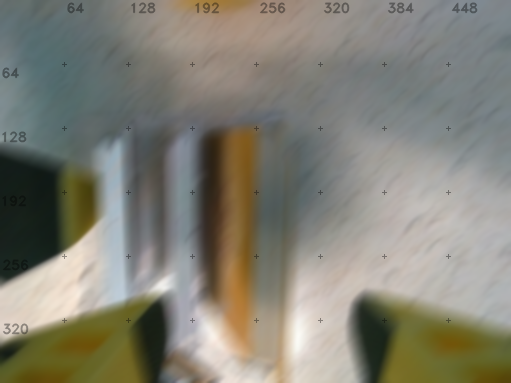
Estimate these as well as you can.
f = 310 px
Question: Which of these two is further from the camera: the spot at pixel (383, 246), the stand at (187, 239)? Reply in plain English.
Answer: Comparing the spot at pixel (383, 246) with the stand at (187, 239), the object at greater depth is the spot at pixel (383, 246).

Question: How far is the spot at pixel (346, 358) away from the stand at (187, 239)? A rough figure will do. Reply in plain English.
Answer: In the real scene, the spot at pixel (346, 358) and the stand at (187, 239) are separated by 130 mm, point to point.

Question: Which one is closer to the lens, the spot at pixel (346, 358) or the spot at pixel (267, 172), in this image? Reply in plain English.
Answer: Of the spot at pixel (346, 358) and the spot at pixel (267, 172), the one in front from the camera's view is the spot at pixel (267, 172).

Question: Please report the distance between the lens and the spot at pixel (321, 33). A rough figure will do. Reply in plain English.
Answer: The camera sees the spot at pixel (321, 33) at a depth of 162 mm.

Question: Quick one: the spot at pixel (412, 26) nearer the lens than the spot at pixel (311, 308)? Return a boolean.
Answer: true

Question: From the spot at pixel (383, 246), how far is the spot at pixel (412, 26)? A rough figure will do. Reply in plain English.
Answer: From the spot at pixel (383, 246) to the spot at pixel (412, 26) it is 115 mm.

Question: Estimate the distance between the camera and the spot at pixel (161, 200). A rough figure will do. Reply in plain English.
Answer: The camera sees the spot at pixel (161, 200) at a depth of 191 mm.

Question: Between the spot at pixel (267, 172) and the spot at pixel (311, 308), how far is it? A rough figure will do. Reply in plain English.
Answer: As the crow flies, the spot at pixel (311, 308) to the spot at pixel (267, 172) is 115 mm.

